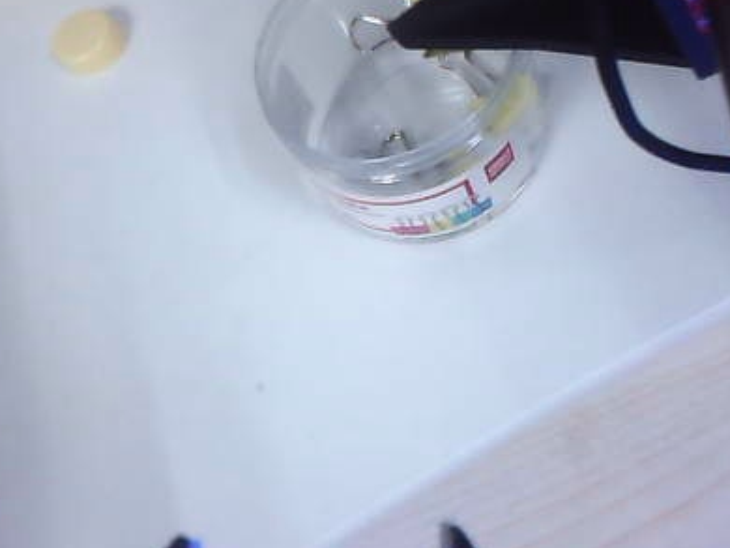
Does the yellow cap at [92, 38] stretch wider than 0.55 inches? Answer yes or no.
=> yes
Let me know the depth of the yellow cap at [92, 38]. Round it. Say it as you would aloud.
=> seventeen inches
